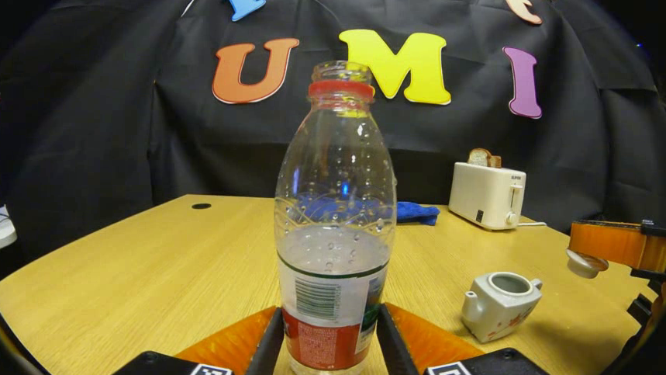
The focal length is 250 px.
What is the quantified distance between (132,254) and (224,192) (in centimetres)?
43.8

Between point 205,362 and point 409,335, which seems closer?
point 205,362

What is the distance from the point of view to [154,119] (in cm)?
64.7

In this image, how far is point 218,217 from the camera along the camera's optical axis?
48.7 centimetres

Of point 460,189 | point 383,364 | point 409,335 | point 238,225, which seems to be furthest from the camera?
point 460,189

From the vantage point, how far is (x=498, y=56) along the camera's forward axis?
22.31 inches

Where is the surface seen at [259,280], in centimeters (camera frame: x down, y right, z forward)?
(12.0, -8.6, 25.7)

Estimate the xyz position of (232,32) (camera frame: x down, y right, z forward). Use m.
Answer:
(-0.628, -0.347, 0.659)

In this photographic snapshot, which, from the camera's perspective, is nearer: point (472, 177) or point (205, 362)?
point (205, 362)

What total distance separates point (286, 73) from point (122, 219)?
713 millimetres

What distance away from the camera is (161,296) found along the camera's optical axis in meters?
0.192

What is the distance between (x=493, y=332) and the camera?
0.136 m

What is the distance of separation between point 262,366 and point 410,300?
0.195 metres

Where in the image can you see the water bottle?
[334, 234]

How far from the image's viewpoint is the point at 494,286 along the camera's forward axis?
152 millimetres

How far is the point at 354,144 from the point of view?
0.314 feet

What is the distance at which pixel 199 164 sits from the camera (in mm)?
686

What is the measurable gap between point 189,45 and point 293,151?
94.3 centimetres
